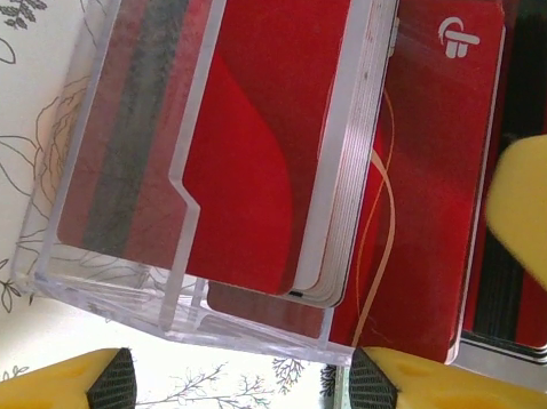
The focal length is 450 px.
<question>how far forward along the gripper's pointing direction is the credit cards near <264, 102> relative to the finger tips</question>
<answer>0.021 meters</answer>
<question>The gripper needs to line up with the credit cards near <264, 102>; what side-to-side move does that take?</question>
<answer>right 0.004 meters</answer>
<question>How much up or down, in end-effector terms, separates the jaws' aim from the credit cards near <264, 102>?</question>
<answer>up 0.051 meters</answer>
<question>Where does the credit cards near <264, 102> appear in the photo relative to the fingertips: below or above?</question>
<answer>above</answer>
